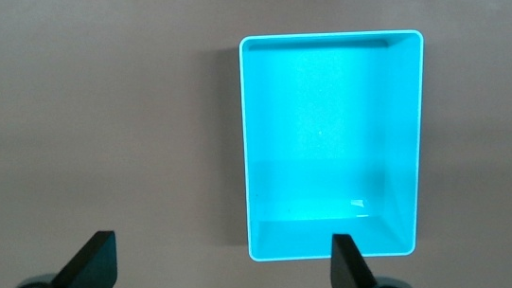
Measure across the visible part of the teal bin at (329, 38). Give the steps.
Actual span ≈ 26.5 cm
Edge pixels: (244, 149), (419, 142)
Span in the image = sqrt((419 - 244)^2 + (149 - 142)^2) = 175 px
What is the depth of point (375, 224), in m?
0.602
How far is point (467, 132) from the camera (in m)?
0.597
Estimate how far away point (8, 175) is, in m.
0.613
